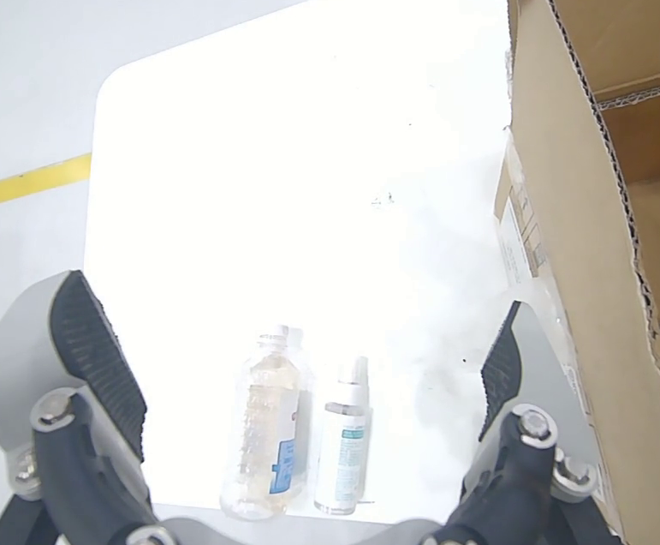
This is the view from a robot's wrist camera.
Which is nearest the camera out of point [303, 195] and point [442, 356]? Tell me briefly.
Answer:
Comparing point [303, 195] and point [442, 356], the smaller distance from the camera belongs to point [442, 356].
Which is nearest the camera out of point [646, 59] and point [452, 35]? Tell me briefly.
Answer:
Comparing point [646, 59] and point [452, 35], the smaller distance from the camera belongs to point [646, 59].
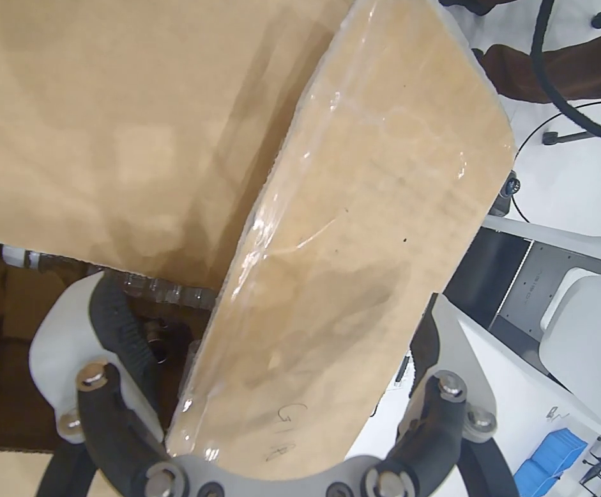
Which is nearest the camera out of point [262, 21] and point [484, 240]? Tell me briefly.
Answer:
Comparing point [262, 21] and point [484, 240], the smaller distance from the camera belongs to point [262, 21].
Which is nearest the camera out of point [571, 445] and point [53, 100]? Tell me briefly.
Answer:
Comparing point [571, 445] and point [53, 100], the smaller distance from the camera belongs to point [53, 100].
